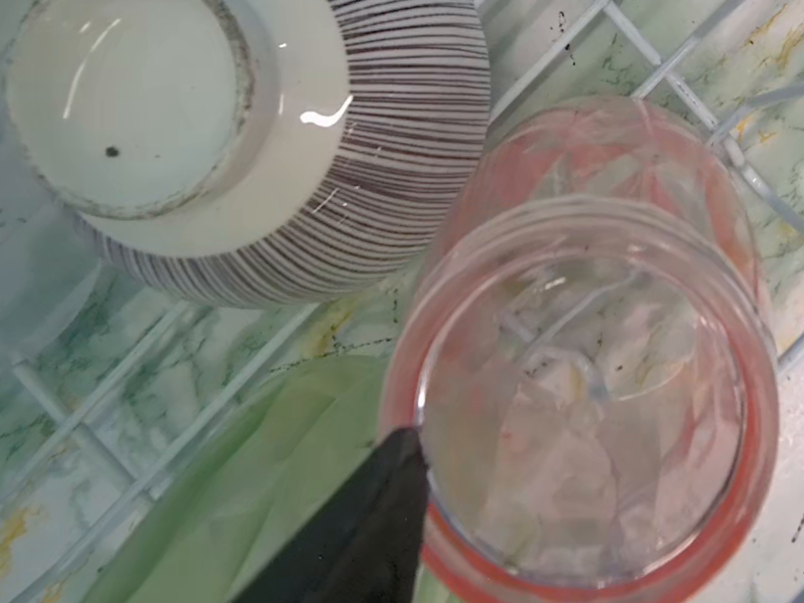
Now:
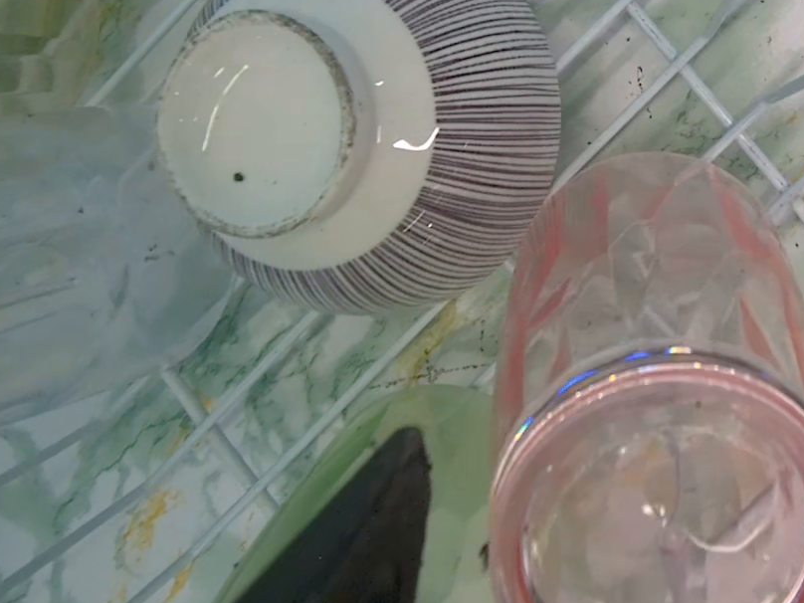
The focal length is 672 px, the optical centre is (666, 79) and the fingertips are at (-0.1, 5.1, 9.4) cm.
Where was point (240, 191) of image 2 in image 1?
[113, 167]
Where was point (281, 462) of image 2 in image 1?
[162, 458]
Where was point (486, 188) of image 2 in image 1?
[408, 157]
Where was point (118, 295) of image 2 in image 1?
out of view
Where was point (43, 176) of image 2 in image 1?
out of view
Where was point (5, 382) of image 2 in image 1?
out of view
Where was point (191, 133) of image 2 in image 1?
[49, 98]
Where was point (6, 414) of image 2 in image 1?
out of view
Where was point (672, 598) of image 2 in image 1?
[604, 517]
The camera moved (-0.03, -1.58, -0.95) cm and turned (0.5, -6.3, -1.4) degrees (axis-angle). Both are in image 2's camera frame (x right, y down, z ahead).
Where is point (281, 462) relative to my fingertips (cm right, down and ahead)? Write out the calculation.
Same point in image 1: (162, 458)
Lens distortion: small
With the camera's turn undone = (162, 458) rotated by (-0.5, 6.3, 1.4) degrees = (259, 427)
Disparity in y = 427 - 462 = -35 px
Pixels from centre = 427 - 79 = 348 px
Depth = (focal length * move down - pixels from centre * move ahead) / disparity = (672 * (-1.58) - 348 * (-0.95)) / (-35) = (-1061.76 - (-330.6)) / (-35) = -731.16 / (-35) = 20.9 cm
Right of the camera ~ -12.1 cm
Down from the camera ~ 11.3 cm
From the fingertips = (right, down, depth) - fingertips = (-12.1, 11.3, 20.9) - (-0.1, 5.1, 9.4) = (-12.0, 6.2, 11.5) cm
Between the fingers? no
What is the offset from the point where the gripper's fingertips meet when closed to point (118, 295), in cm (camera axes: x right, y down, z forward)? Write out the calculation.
Same point in image 1: out of view, so can't triangulate
Depth by eye ~ 18.1 cm
Right of the camera ~ -14.9 cm
Down from the camera ~ 5.5 cm
From the fingertips = (right, down, depth) - fingertips = (-14.9, 5.5, 18.1) - (-0.1, 5.1, 9.4) = (-14.8, 0.4, 8.7) cm
Between the fingers? no
